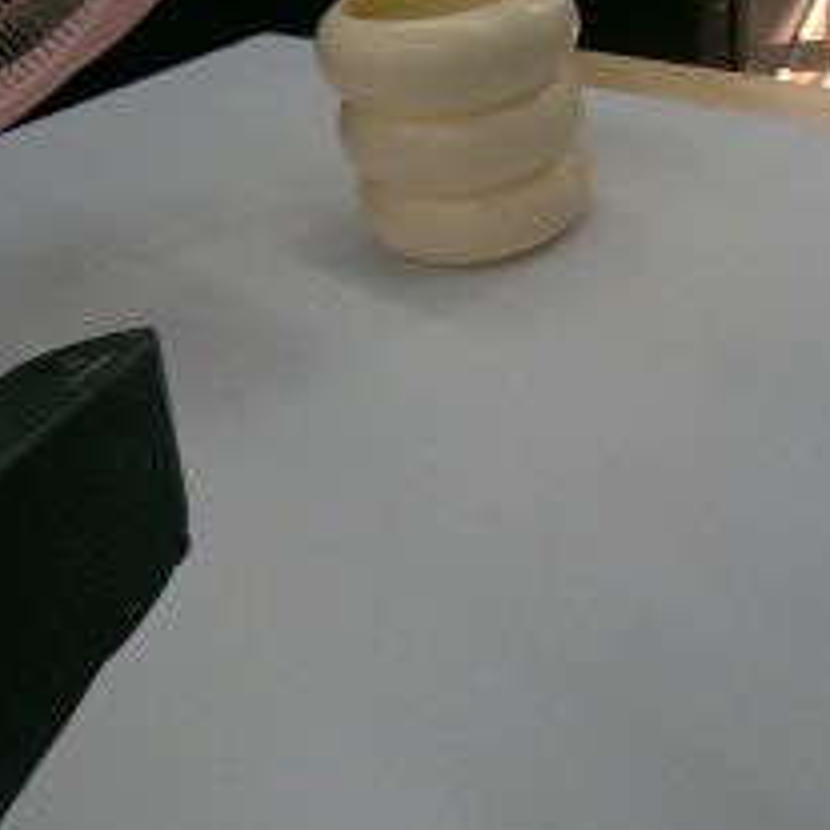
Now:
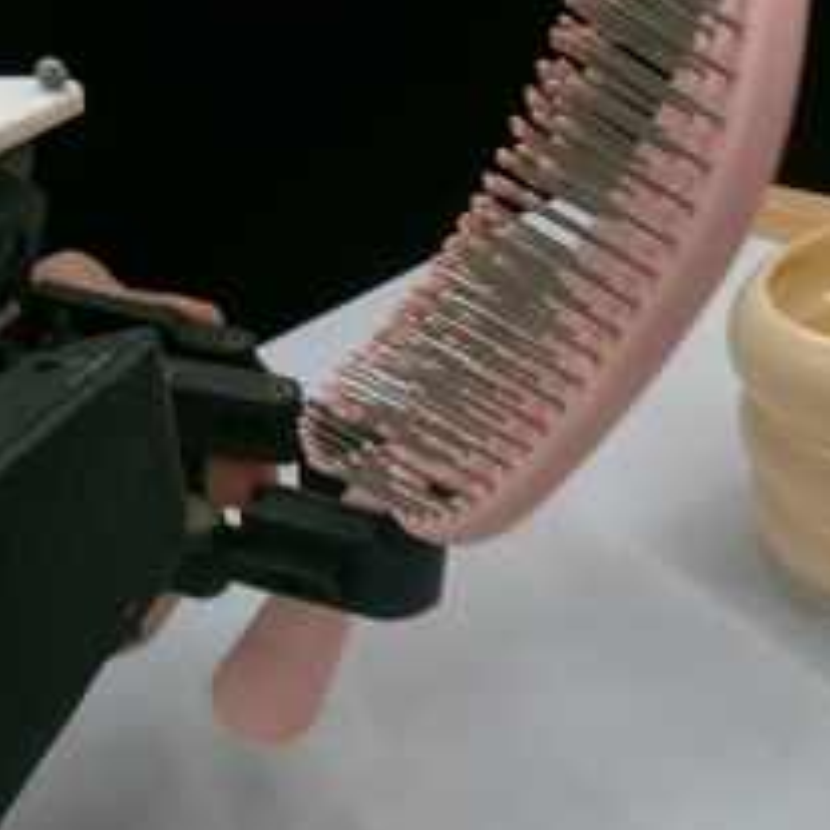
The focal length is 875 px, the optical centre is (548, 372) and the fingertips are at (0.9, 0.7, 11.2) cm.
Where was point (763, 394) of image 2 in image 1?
[346, 90]
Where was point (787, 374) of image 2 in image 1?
[354, 60]
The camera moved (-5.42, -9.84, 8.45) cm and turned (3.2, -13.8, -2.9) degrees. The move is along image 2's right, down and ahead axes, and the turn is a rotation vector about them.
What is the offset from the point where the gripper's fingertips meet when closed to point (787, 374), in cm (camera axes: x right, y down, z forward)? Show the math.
Match in image 1: (354, 60)
Lens distortion: small
Corrected for the turn = (354, 60) rotated by (-3.2, 13.8, 2.9) degrees = (583, 116)
Disparity in y = 116 - 374 = -258 px
Pixels from centre = 116 - 372 = -256 px
Depth = (focal length * move down - pixels from centre * move ahead) / disparity = (875 * (-9.84) - (-256) * 8.45) / (-258) = (-8610 - (-2163.2)) / (-258) = -6446.8 / (-258) = 25.0 cm
Right of the camera = (x - centre x) * depth / focal length = (787 - 548) * 25.0 / 875 = 6.8 cm
Down from the camera = (y - centre y) * depth / focal length = (374 - 372) * 25.0 / 875 = 0.1 cm
Offset = (right, down, depth) - fingertips = (6.8, 0.1, 25.0) - (0.9, 0.7, 11.2) = (5.9, -0.6, 13.8) cm
If I closed now, would that point be between the fingertips? no
